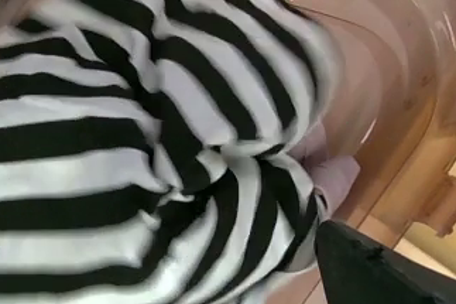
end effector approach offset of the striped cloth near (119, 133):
12.5 centimetres.
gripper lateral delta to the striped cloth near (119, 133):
2.5 centimetres to the left.
